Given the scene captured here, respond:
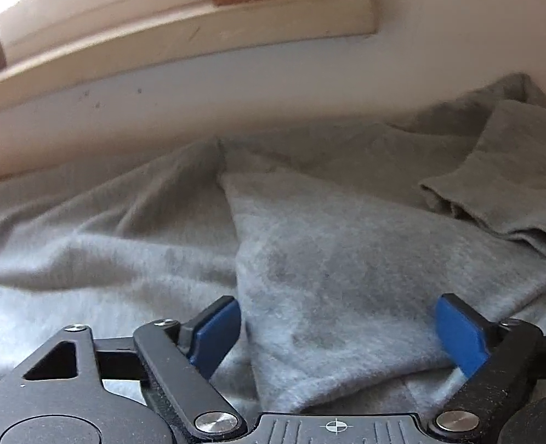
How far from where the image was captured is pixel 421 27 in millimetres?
231

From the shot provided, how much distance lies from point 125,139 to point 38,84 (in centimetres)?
11.5

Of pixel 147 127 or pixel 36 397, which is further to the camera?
pixel 147 127

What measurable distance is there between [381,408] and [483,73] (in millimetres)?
228

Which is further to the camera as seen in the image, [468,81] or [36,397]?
[468,81]

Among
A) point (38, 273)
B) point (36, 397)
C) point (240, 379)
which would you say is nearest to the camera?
point (36, 397)

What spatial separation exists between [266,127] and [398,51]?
117mm

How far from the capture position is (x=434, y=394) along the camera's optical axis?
0.12 m

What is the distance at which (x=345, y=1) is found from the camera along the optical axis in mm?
228

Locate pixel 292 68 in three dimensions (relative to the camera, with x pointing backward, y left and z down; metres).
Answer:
(-0.275, -0.012, -0.109)

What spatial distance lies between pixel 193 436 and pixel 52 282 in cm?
18.6

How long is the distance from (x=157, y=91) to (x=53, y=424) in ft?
1.11

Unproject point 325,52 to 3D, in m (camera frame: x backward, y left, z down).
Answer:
(-0.260, -0.033, -0.116)

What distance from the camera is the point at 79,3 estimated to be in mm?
364

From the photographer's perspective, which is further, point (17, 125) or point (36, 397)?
point (17, 125)

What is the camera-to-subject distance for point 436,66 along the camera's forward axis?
0.24 m

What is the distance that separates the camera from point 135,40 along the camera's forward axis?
31.0cm

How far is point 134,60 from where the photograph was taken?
0.32 metres

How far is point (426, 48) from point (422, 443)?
253 mm

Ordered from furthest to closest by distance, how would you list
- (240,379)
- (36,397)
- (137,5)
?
(137,5)
(240,379)
(36,397)

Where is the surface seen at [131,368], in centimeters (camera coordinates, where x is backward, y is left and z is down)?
(-8.9, 3.5, 3.4)

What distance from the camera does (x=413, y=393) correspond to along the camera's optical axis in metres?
0.12

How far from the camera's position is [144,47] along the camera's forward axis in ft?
1.01
